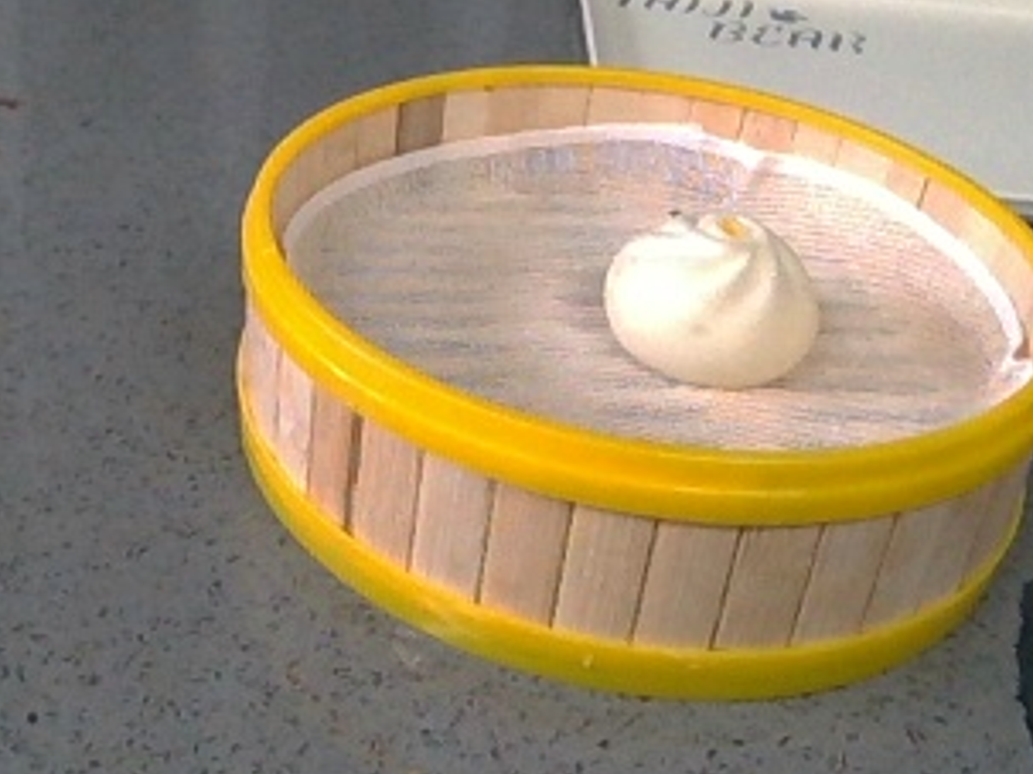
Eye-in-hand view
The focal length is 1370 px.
Let's figure out how wide the yellow-rimmed wooden steamer basket is. I need it in metres. roughly 0.182 meters
